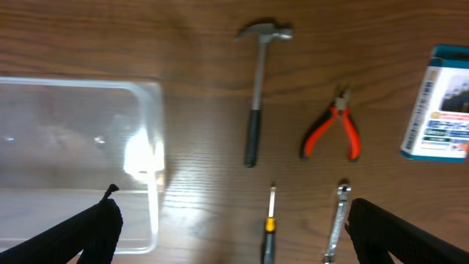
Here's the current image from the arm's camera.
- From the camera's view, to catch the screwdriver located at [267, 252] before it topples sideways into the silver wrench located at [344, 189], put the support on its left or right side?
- Right
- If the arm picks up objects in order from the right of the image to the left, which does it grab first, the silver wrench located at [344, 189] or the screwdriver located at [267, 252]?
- The silver wrench
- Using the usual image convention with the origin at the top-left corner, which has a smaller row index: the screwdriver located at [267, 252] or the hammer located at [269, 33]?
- The hammer
